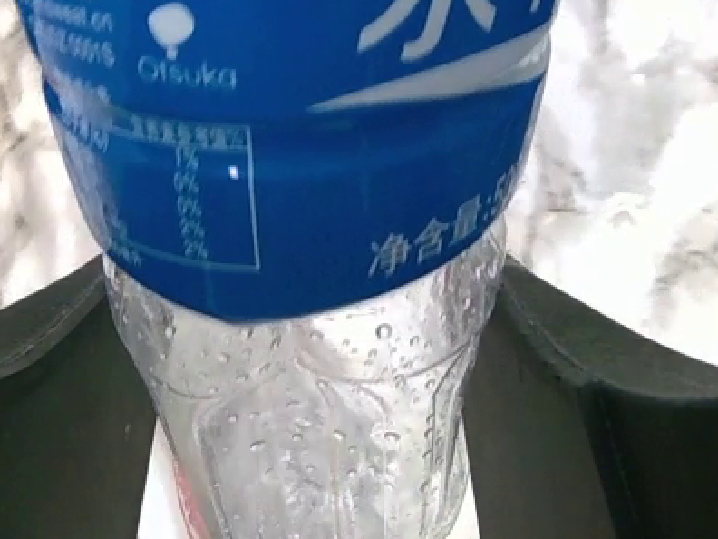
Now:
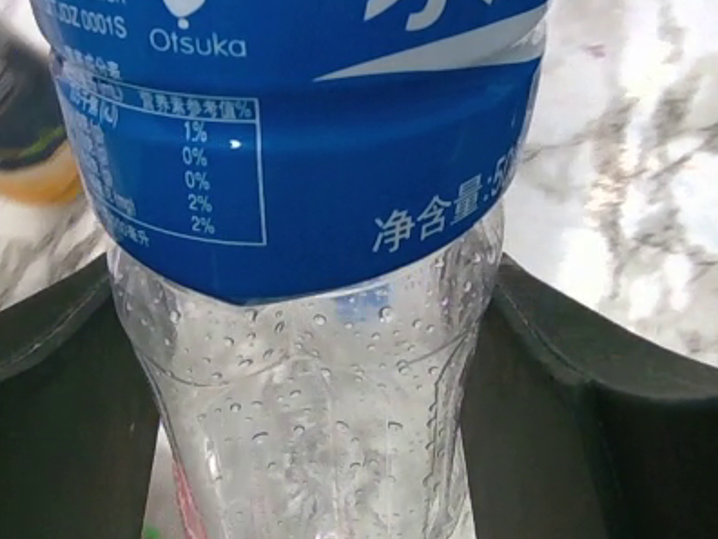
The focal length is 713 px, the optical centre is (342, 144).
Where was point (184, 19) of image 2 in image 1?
moved
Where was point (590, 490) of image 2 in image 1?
on the gripper
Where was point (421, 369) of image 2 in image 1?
moved
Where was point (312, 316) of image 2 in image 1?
moved
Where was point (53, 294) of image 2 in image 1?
on the gripper
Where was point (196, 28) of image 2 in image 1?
moved
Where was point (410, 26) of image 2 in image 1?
moved
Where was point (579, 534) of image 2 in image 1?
on the gripper
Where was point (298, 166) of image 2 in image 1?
moved
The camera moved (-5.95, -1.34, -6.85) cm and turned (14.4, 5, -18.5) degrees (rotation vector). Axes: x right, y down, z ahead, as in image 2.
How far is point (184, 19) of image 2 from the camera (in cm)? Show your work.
Match in image 1: it moved, so can't triangulate
Estimated depth ≈ 5.5 cm
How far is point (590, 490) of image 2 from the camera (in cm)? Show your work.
Match in image 1: it moves with the camera, so can't triangulate
Estimated depth ≈ 6.1 cm
